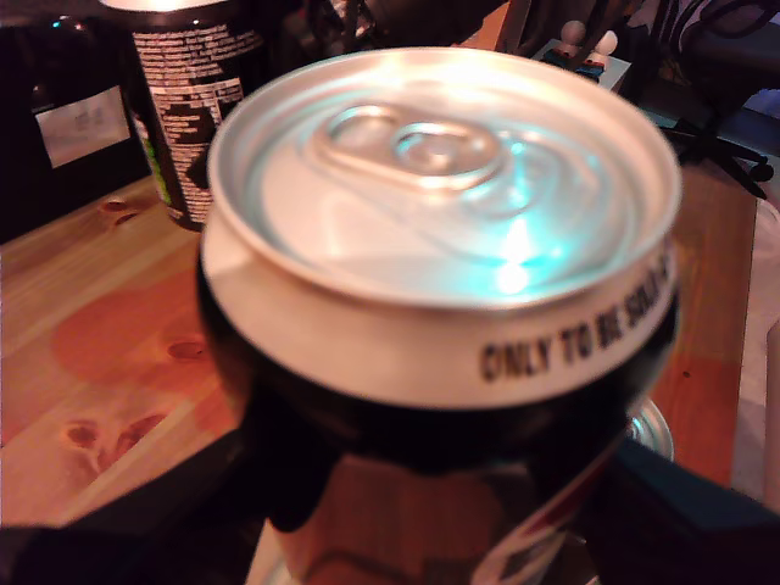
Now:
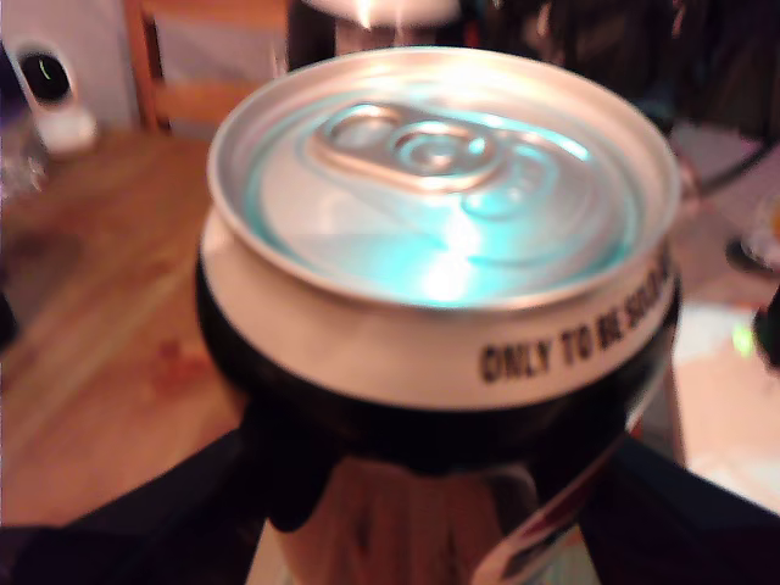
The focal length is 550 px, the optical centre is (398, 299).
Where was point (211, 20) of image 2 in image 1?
out of view
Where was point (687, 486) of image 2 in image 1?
on the gripper
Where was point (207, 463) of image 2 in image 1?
on the gripper
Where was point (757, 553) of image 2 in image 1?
on the gripper
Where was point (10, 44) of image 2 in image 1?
out of view
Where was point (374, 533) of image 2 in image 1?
on the gripper
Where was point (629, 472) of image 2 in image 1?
on the gripper
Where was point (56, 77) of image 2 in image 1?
out of view
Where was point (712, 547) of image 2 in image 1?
on the gripper
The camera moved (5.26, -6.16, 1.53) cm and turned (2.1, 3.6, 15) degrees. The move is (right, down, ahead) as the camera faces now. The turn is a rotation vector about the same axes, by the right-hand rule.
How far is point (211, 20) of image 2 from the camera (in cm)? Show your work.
Same point in image 1: out of view, so can't triangulate
Estimated depth ≈ 71.3 cm
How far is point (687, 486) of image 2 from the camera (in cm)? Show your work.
Same point in image 1: it moves with the camera, so can't triangulate
Estimated depth ≈ 8.9 cm
